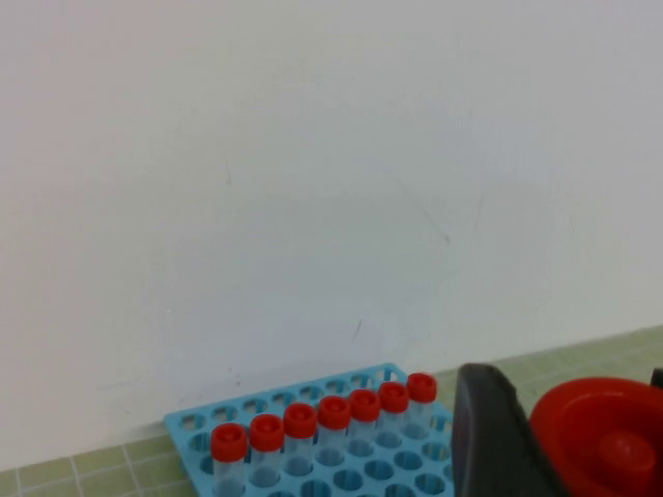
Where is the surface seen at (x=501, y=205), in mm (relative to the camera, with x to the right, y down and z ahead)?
(203, -61, 762)

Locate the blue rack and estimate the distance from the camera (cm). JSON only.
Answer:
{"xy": [311, 461], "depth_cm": 58.8}

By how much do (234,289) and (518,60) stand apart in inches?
15.50

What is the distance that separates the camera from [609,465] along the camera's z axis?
0.117 metres

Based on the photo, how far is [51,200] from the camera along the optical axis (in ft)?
1.765

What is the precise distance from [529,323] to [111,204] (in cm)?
57.9

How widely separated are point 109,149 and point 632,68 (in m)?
0.611

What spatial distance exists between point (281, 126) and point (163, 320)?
0.223 m

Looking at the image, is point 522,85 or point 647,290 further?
point 647,290

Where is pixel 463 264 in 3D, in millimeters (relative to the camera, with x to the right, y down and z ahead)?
(159, 11, 773)

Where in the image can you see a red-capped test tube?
[606, 440]

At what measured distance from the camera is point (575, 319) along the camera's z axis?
91.1 cm

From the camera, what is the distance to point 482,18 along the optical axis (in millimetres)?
651

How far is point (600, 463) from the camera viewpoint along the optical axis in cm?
12.0

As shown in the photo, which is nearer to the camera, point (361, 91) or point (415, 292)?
point (361, 91)

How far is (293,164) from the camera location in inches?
24.44

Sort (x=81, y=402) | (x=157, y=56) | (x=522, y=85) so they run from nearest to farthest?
1. (x=157, y=56)
2. (x=81, y=402)
3. (x=522, y=85)

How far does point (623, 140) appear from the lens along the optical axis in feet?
2.650

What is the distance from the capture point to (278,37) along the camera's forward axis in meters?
0.569
